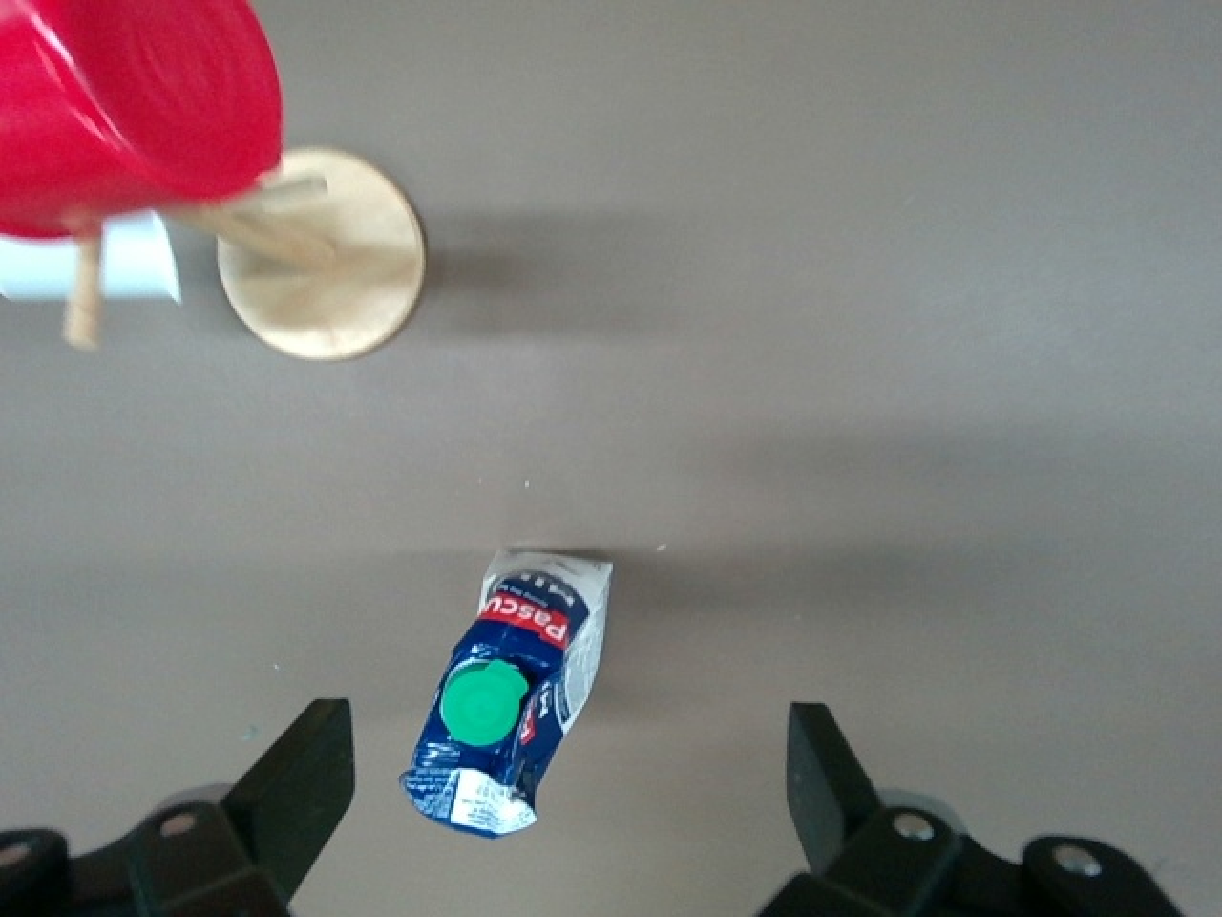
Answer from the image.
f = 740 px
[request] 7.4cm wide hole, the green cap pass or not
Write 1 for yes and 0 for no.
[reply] 1
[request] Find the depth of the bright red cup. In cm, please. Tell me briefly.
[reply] Estimated at 16.9cm.
